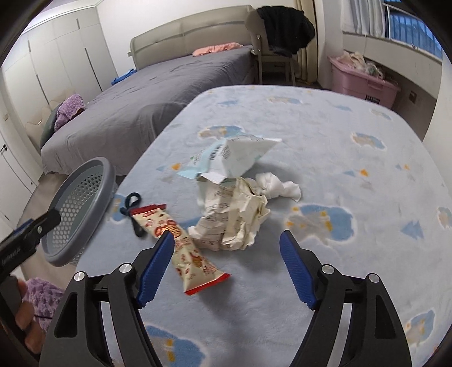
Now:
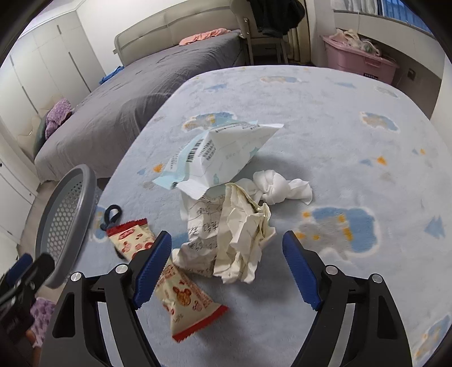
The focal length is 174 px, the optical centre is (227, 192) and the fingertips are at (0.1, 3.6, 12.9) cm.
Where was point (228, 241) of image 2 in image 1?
[235, 215]
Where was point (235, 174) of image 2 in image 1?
[242, 173]
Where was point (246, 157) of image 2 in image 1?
[251, 161]
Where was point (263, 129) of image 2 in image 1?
[266, 142]
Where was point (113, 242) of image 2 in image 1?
[136, 220]
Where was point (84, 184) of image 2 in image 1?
[104, 173]
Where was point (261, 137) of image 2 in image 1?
[264, 147]
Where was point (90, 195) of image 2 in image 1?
[110, 185]
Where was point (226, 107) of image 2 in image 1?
[236, 121]
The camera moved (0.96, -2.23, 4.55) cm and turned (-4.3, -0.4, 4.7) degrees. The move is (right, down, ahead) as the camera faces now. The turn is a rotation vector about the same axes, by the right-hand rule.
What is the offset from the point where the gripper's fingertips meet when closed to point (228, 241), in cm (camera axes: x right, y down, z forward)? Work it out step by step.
In image 1: (235, 215)
Lens distortion: small
With the camera's turn undone = (235, 215) rotated by (4.3, 0.4, -4.7) degrees = (237, 201)
Shift in y = 201 − 241 = -40 px
Pixels from centre = 201 − 192 = 9 px
Depth = (focal length × move down − pixels from centre × move ahead) / shift = (174 × (-2.23) − 9 × 4.55) / (-40) = (-388.02 − 40.95) / (-40) = -428.97 / (-40) = 10.7 cm
Right of the camera = (x − centre x) × depth / focal length = (228 − 227) × 10.7 / 174 = 0.1 cm
Down from the camera = (y − centre y) × depth / focal length = (241 − 192) × 10.7 / 174 = 3.0 cm
Offset = (right, down, depth) − fingertips = (0.1, 3.0, 10.7) − (0.1, 3.6, 12.9) = (0.0, -0.6, -2.2) cm
Would closing now pinch that exact spot? maybe
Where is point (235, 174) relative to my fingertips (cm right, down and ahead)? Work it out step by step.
In image 1: (242, 173)
Lens distortion: small
With the camera's turn undone = (242, 173) rotated by (4.3, 0.4, -4.7) degrees = (241, 158)
Shift in y = 158 − 174 = -16 px
Pixels from centre = 158 − 192 = -34 px
Depth = (focal length × move down − pixels from centre × move ahead) / shift = (174 × (-2.23) − (-34) × 4.55) / (-16) = (-388.02 − (-154.7)) / (-16) = -233.32 / (-16) = 14.6 cm
Right of the camera = (x − centre x) × depth / focal length = (235 − 227) × 14.6 / 174 = 0.7 cm
Down from the camera = (y − centre y) × depth / focal length = (174 − 192) × 14.6 / 174 = -1.5 cm
Offset = (right, down, depth) − fingertips = (0.7, -1.5, 14.6) − (0.1, 3.6, 12.9) = (0.6, -5.1, 1.7) cm
Would closing now pinch that exact spot? no
